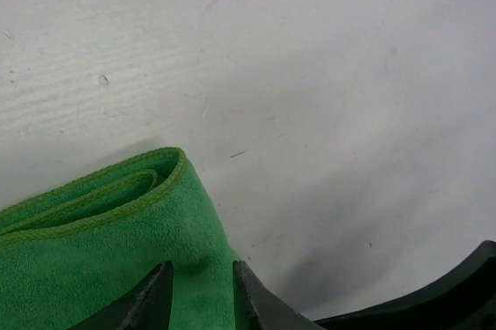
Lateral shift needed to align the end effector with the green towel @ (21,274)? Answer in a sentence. To be in line with the green towel, the fingertips should slide 3.1 in to the left.
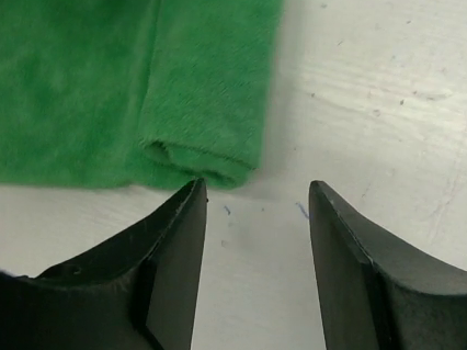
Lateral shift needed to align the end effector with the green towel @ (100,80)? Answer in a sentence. To be in line with the green towel, the fingertips should slide 3.3 in to the left.
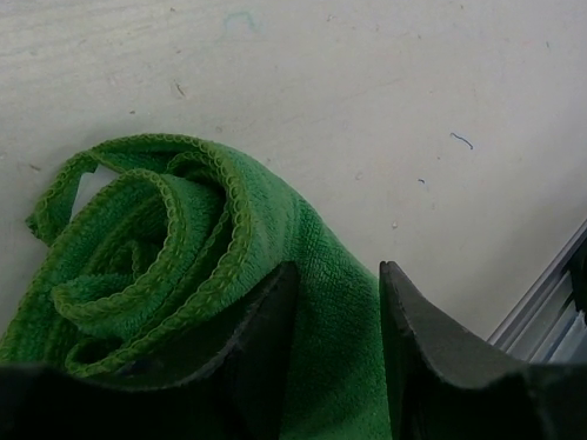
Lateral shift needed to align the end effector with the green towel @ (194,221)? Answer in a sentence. To be in line with the green towel, the fingertips should slide 1.4 in to the left.
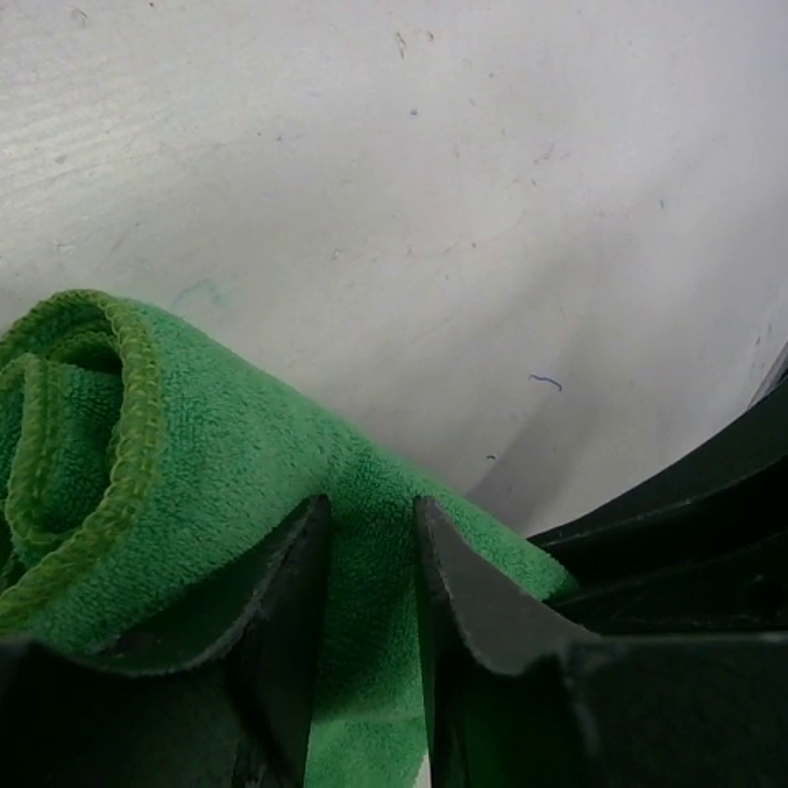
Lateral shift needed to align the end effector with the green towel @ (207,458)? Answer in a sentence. To be in line with the green towel, the fingertips should slide 1.0 in to the left.
